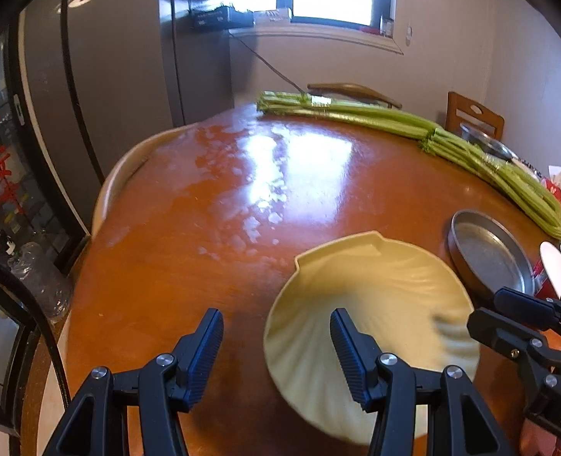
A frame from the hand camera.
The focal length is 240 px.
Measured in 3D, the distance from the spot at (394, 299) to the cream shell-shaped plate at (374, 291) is 0.017 metres.
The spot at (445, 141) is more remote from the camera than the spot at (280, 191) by 0.112 metres.
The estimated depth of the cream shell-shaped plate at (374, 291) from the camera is 0.156 metres.
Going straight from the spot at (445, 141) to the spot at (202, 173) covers 0.454 metres.
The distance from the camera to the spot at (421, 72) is 0.930 metres.
